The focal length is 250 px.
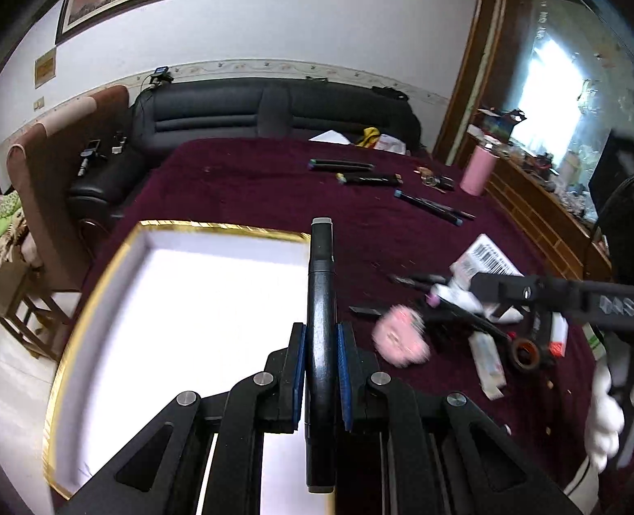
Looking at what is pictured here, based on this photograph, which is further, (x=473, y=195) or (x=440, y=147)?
(x=440, y=147)

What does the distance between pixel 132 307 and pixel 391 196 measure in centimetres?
48.0

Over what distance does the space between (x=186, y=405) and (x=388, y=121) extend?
166.8 centimetres

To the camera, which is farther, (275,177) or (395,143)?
(395,143)

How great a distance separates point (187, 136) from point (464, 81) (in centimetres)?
173.9

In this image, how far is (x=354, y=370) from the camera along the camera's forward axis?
0.083 meters

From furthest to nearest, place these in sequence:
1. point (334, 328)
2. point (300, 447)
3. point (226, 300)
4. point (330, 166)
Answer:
point (330, 166)
point (226, 300)
point (300, 447)
point (334, 328)

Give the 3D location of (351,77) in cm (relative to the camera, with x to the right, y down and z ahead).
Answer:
(22.3, -117.9, 132.4)

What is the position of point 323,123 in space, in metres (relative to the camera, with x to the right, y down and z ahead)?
(0.034, -0.779, 1.305)

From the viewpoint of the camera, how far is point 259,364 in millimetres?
211

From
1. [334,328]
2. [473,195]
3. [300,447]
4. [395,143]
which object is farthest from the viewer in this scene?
[395,143]

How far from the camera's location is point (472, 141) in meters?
1.180

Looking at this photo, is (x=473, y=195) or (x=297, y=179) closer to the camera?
(x=297, y=179)

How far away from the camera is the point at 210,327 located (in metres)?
0.227

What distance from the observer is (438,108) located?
4.947ft

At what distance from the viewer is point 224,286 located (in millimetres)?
262

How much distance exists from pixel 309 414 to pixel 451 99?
1901 millimetres

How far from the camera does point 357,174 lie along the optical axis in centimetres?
50.2

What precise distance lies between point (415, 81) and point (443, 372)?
6.105 feet

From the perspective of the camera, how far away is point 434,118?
5.142ft

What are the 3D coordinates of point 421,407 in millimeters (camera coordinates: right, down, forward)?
(34, 49, 67)

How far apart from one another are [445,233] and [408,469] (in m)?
0.456

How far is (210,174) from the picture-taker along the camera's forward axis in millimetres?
443
